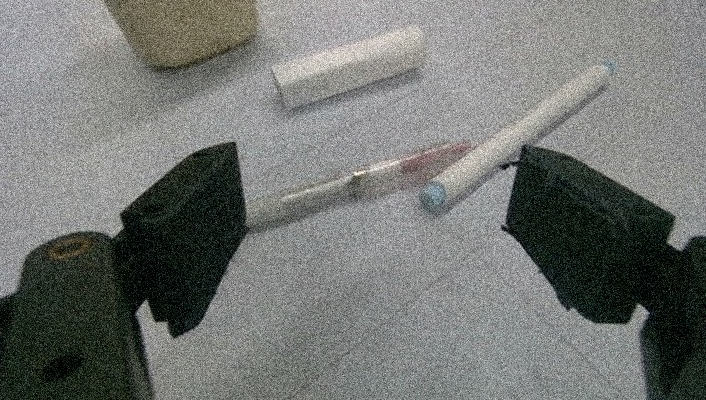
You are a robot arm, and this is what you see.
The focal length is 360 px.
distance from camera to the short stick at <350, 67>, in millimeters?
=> I'd estimate 199 mm.
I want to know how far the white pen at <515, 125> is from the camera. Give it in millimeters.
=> Looks like 181 mm.
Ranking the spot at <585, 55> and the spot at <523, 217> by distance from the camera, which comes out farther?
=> The spot at <585, 55> sits farther back.
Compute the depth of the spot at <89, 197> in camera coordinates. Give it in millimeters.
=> 173 mm or so.
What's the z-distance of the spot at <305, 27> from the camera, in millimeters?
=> The camera is 251 mm from the spot at <305, 27>.
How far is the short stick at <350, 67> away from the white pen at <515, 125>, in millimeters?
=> It comes to 92 mm.
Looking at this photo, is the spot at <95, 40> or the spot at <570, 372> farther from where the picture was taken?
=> the spot at <95, 40>
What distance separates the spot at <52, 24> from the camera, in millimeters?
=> It's roughly 260 mm from the lens.
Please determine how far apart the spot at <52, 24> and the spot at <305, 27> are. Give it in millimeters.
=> roughly 184 mm
